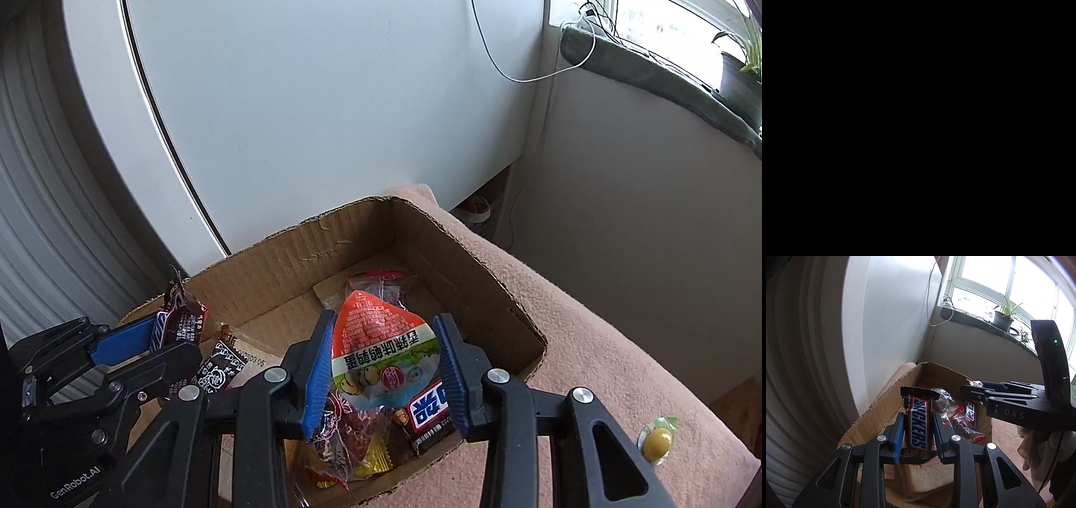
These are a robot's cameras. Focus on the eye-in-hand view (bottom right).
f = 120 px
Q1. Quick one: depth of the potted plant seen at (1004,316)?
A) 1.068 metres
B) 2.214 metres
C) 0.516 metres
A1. C

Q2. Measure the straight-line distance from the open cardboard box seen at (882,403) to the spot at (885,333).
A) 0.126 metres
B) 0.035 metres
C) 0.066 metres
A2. A

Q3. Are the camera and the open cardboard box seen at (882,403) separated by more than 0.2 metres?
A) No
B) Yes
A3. A

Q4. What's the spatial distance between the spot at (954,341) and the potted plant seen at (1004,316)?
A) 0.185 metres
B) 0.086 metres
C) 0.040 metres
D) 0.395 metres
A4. D

